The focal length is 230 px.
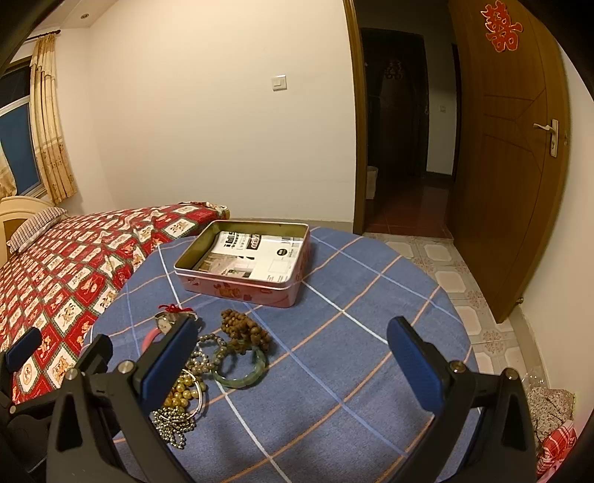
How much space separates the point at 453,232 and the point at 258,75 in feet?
5.743

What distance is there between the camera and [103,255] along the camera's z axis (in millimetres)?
462

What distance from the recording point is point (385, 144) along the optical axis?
2.454 metres

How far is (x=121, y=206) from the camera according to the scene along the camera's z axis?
1.882m

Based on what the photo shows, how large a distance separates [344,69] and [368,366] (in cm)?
139.9

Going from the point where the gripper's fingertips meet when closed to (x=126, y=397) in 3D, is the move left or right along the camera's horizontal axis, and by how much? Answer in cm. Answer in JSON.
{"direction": "left", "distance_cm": 5.3}

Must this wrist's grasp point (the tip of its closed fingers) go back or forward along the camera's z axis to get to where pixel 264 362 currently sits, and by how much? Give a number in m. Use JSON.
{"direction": "forward", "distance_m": 0.103}

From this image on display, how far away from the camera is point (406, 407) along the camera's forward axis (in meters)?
0.170

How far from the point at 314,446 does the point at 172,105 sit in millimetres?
1872

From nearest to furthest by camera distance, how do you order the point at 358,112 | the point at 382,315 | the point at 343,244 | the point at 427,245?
the point at 382,315
the point at 343,244
the point at 358,112
the point at 427,245

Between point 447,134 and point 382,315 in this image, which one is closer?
point 382,315

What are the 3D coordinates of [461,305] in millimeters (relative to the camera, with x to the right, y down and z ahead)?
(914, 274, 937)

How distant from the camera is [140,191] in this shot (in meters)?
1.729

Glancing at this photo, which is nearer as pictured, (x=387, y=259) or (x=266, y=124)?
(x=387, y=259)

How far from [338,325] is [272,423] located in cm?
14.7

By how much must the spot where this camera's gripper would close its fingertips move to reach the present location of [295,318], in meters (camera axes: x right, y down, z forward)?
(0.006, 0.050, 0.167)

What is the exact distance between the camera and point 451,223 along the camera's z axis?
1.457 metres

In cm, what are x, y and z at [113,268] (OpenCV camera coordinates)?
(-41.9, 3.5, 41.9)

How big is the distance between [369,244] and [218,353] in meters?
0.312

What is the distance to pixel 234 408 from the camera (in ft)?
0.642

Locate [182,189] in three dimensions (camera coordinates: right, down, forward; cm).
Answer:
(-87.0, -52.0, 164.0)

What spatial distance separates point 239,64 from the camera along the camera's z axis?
1024 millimetres

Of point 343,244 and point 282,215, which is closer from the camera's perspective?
point 343,244

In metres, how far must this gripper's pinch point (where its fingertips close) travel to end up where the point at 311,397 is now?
0.135

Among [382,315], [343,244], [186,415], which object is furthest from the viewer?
[343,244]

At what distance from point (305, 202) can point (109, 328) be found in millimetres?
1395

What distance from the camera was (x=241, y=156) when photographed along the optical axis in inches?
55.26
